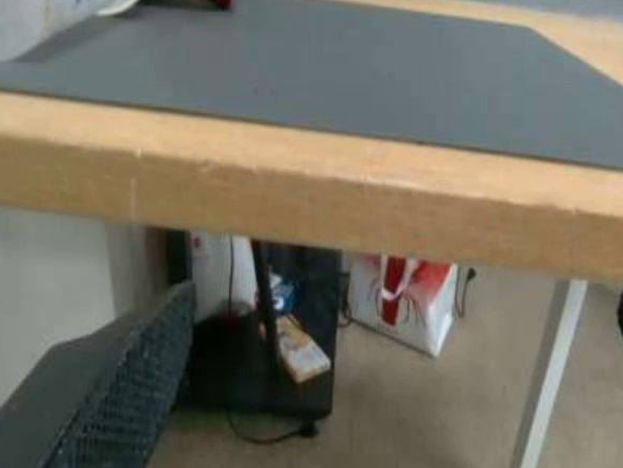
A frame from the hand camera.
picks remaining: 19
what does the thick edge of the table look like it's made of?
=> Light-coloured wood
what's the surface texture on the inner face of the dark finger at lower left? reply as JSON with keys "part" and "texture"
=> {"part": "dark finger at lower left", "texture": "bumpy grid-like pattern"}
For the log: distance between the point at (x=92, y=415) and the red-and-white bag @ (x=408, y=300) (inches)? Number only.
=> 52.2
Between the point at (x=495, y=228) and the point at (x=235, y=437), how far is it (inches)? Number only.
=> 40.9
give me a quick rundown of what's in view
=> The view is across the edge of a table with a dark grey mat on top, looking down at the floor underneath. Below it there's a black stand with some items on its base, a bag standing on the floor and a pale table leg to the right. A dark textured gripper finger comes in from the lower left.
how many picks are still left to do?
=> There are 19 picks left.
